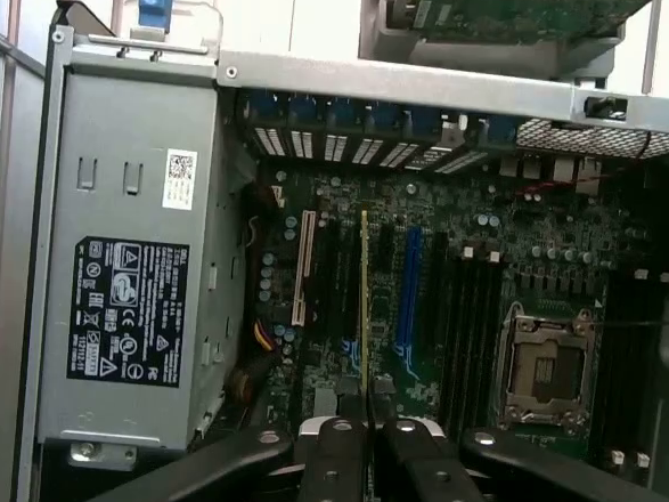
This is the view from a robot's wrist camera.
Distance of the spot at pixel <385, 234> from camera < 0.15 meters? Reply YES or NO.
NO
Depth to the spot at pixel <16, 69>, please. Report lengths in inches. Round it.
Depth: 14 inches.
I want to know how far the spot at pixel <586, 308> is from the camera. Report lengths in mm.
I'd say 353 millimeters.
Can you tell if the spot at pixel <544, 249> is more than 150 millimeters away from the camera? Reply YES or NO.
YES
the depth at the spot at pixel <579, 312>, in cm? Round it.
Close to 35 centimeters.
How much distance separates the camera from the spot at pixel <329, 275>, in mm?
I'd say 343 millimeters.
